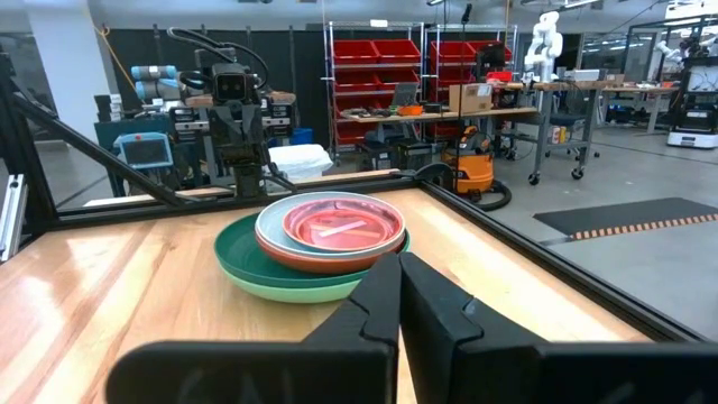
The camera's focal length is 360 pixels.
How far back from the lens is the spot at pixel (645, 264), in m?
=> Roughly 2.150 meters from the viewpoint.
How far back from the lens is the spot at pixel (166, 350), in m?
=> Roughly 0.035 meters from the viewpoint.
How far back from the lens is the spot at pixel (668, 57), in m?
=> Roughly 4.636 meters from the viewpoint.
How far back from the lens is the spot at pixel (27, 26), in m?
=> Roughly 3.823 meters from the viewpoint.
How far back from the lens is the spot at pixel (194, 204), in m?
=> Roughly 0.687 meters from the viewpoint.
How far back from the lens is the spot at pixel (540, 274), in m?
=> Roughly 0.444 meters from the viewpoint.
